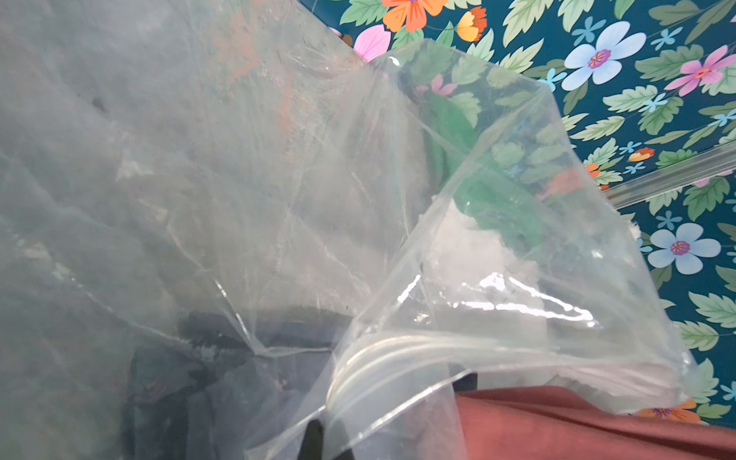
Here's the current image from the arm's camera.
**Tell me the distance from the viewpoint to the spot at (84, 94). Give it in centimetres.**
~16.0 centimeters

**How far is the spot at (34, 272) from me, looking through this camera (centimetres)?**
~12.2 centimeters

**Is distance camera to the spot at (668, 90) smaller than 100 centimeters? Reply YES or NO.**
YES

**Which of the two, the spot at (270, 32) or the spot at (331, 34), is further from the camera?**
the spot at (331, 34)

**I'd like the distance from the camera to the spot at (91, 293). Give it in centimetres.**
~13.3 centimeters

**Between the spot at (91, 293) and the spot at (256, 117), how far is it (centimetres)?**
~15.9 centimeters

